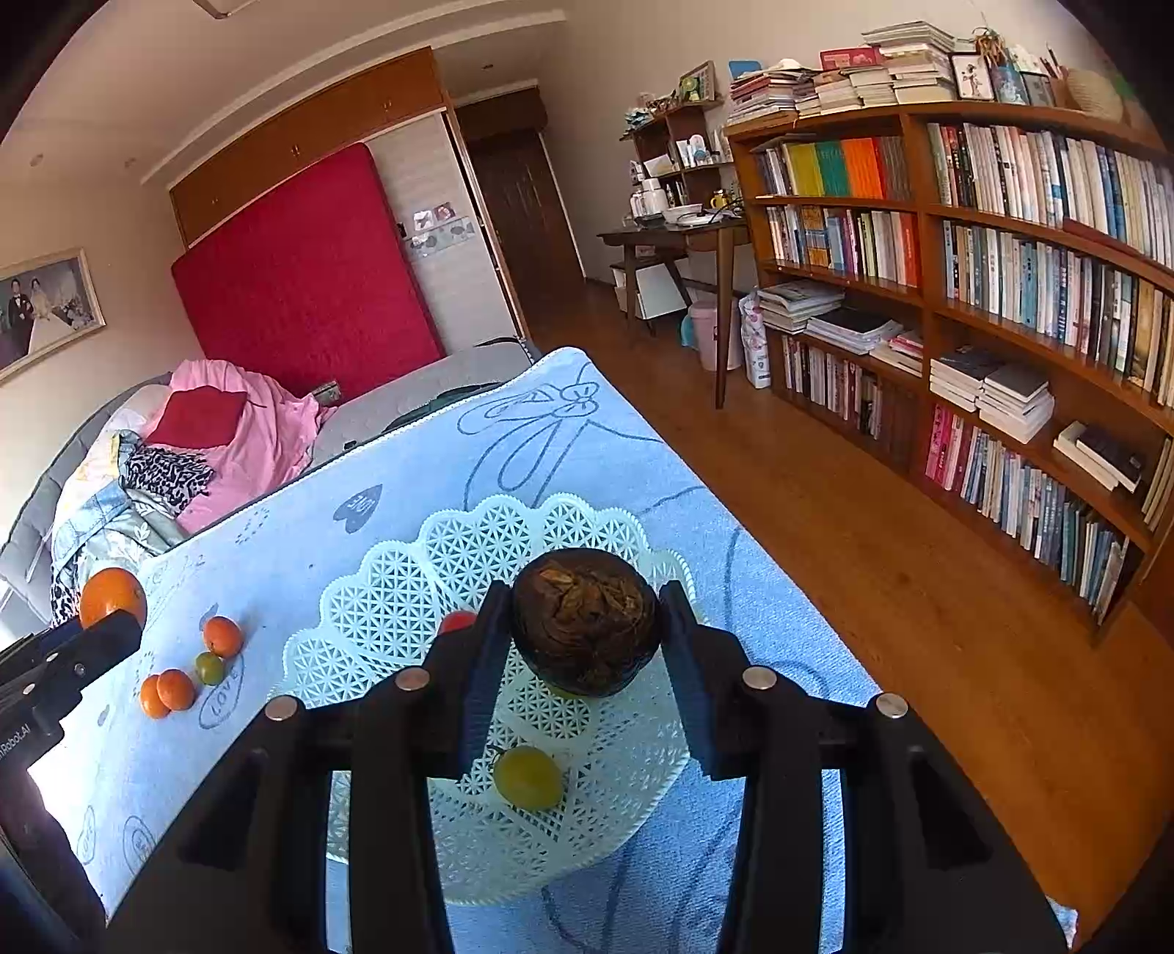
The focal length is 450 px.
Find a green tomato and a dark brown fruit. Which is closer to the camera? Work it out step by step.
Green tomato: at (527, 776), depth ≈ 15.3 cm
Dark brown fruit: at (585, 610), depth ≈ 10.5 cm
Compare the depths: 10.5 < 15.3
Answer: dark brown fruit
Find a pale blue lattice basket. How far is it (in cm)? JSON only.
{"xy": [617, 750], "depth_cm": 16.7}
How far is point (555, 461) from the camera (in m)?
0.379
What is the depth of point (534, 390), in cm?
49.4
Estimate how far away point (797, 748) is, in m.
0.056
